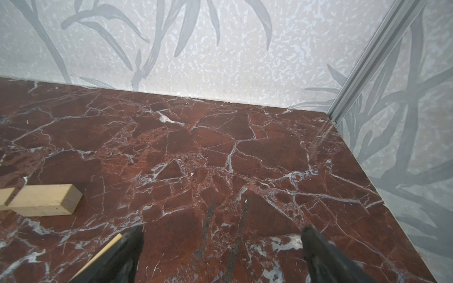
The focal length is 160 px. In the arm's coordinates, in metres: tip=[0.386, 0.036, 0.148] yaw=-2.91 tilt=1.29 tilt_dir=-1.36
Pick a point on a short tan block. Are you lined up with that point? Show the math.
Short tan block: at (40, 199)
Where the gripper would land, going straight down: (211, 280)
Offset right in the picture ≈ -0.226 m
Offset up in the picture ≈ 0.073 m
Picture right, in the arm's axes = (cos(yaw), sin(yaw)) = (cos(-2.91), sin(-2.91)) = (-0.973, -0.230)
Picture up, in the arm's axes = (-sin(yaw), cos(yaw)) = (0.230, -0.973)
Move = offset right * picture right + offset up * picture up = -0.226 * (-0.973, -0.230) + 0.073 * (0.230, -0.973) = (0.237, -0.019) m
Goal = tip + move = (0.386, 0.036) + (0.237, -0.019) = (0.623, 0.017) m
Distance to move = sqrt(0.237^2 + (-0.019)^2) = 0.238 m
Lined up (within 0.02 m)? 0.238 >= 0.02, so no
